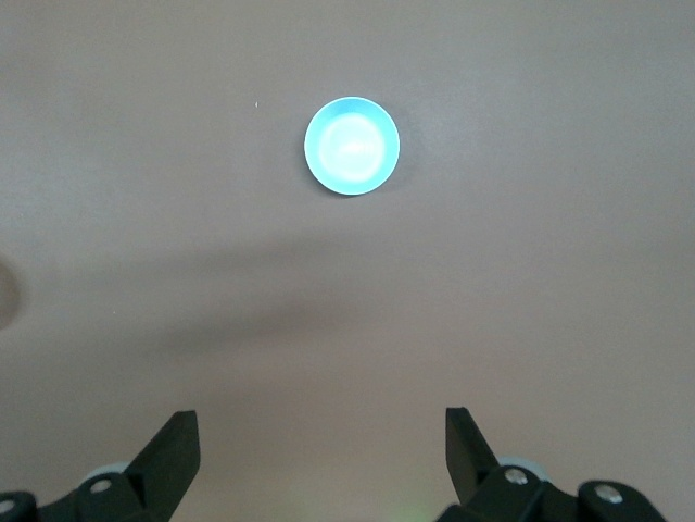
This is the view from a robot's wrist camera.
Determine whether point (x=429, y=432) is positioned at a distance of less than 1000 mm from the camera.
=> Yes
Need the farther of point (x=651, y=383) and point (x=90, y=41) from the camera.
=> Point (x=651, y=383)
Does point (x=614, y=209) fall at a range of less than 790 mm from the camera?
=> Yes
